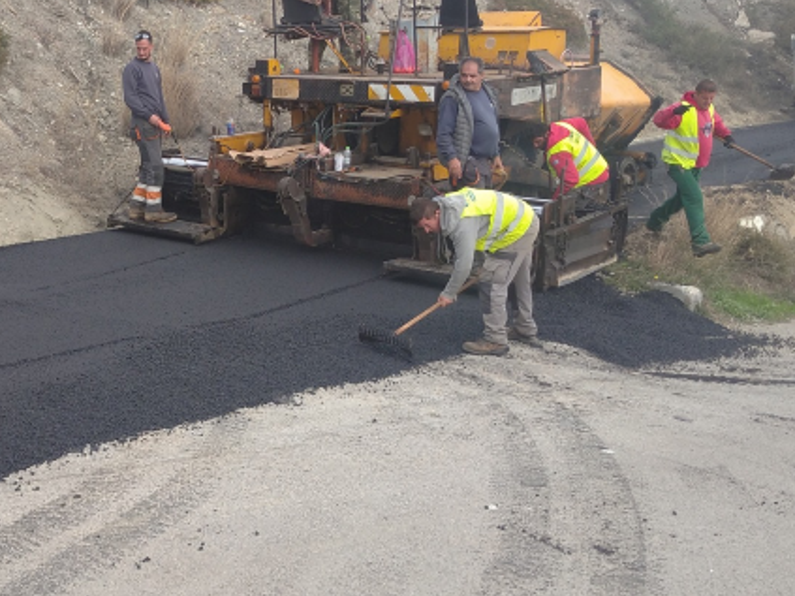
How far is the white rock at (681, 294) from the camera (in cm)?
890.6
